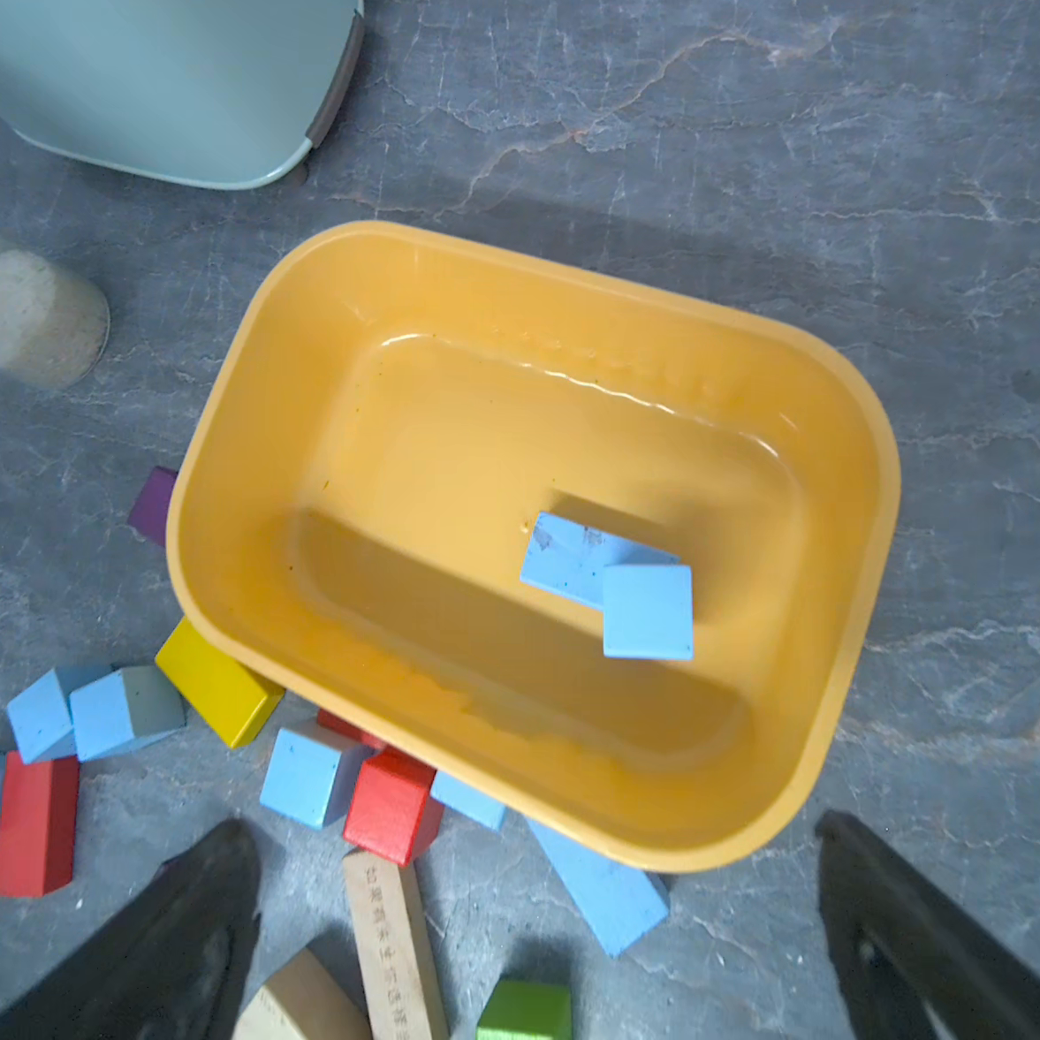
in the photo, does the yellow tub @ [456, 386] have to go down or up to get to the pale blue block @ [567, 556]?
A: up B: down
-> B
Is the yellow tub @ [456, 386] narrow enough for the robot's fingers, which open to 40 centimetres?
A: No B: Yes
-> B
